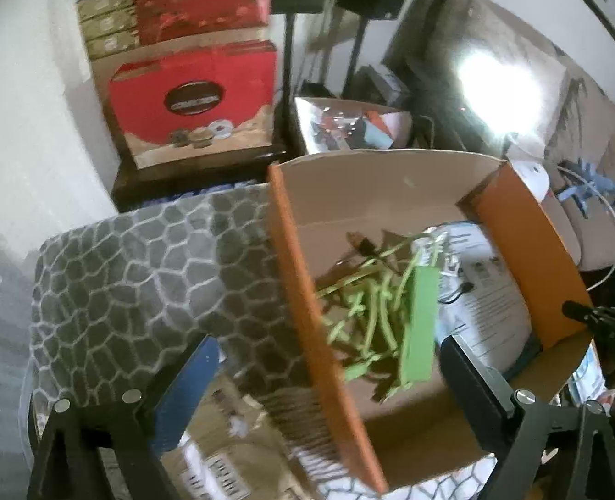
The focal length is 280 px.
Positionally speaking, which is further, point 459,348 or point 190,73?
point 190,73

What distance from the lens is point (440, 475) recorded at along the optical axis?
11.0 centimetres

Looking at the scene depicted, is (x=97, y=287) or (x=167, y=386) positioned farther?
(x=97, y=287)

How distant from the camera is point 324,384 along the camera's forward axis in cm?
17.2

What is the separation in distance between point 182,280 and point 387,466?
0.24 meters

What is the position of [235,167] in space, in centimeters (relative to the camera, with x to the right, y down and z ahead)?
(-16.5, -18.7, 61.5)

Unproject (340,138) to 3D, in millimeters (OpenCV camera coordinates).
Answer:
(75, -267, 638)

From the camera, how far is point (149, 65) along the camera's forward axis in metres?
0.38

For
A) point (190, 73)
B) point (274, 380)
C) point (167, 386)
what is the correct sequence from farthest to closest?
point (190, 73)
point (274, 380)
point (167, 386)

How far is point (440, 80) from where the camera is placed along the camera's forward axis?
2.117 feet

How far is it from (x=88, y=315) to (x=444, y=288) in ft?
1.22

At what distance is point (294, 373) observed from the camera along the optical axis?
22.5cm

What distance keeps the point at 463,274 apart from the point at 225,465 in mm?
290

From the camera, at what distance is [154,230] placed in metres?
0.28

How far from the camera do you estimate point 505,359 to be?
231 mm

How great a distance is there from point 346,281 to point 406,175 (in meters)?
0.13

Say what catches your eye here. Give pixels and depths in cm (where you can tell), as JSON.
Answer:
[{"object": "coiled green cord", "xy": [372, 318]}, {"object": "grey patterned blanket", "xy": [138, 275], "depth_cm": 25.2}, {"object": "brown envelope", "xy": [239, 481], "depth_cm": 13.9}]

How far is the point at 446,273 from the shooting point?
274 millimetres
